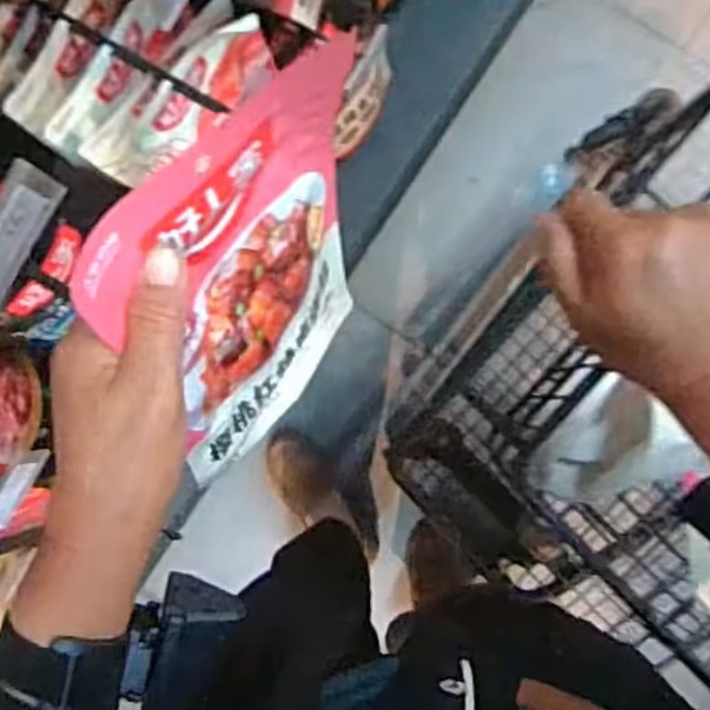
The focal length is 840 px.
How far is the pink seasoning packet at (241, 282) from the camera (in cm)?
43.1
